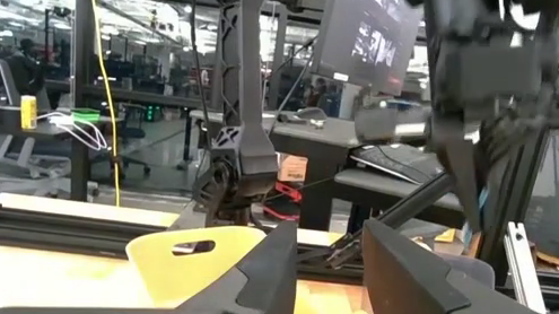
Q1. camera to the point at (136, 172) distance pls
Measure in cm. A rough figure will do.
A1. 348 cm.

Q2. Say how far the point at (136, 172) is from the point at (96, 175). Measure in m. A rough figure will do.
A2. 0.64 m.

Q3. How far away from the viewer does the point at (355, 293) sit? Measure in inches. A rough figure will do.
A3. 18 in.

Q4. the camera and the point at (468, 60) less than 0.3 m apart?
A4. Yes.

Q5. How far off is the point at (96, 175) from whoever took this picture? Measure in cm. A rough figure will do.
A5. 285 cm.

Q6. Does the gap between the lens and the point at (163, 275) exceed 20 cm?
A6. Yes.

